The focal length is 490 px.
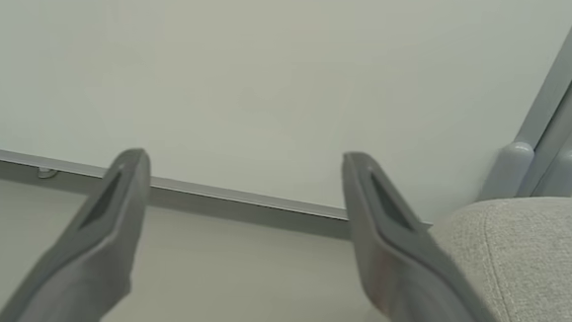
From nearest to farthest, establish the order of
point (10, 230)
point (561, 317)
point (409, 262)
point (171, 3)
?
point (409, 262)
point (561, 317)
point (171, 3)
point (10, 230)

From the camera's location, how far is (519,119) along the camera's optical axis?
2.025 ft

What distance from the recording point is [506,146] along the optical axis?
0.638 metres

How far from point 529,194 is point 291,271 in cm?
33.0

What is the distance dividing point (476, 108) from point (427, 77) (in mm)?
75

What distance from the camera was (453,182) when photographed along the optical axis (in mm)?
677

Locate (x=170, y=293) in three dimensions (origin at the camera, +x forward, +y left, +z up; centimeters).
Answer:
(63.8, 15.2, -17.5)

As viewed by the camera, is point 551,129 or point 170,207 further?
point 170,207

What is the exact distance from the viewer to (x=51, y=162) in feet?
2.265

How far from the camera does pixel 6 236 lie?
0.659 meters

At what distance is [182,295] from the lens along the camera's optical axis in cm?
63.9

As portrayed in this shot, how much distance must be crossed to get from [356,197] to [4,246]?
69.0 centimetres

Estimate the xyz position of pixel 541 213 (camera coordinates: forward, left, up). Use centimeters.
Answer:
(36.4, -17.9, -3.6)

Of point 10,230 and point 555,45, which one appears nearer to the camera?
point 555,45

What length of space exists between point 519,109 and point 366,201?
0.582 m

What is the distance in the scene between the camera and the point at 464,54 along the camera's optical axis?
22.41 inches

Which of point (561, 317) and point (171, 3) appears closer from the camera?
point (561, 317)

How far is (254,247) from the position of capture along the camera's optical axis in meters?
0.726

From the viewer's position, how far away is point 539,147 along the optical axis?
0.641 meters

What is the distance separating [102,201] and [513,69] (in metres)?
0.581

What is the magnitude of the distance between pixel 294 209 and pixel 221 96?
0.209 meters

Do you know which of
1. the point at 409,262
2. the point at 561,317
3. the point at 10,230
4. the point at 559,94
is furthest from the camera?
the point at 10,230

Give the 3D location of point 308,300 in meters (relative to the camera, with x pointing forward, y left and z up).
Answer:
(0.671, -0.030, -0.187)
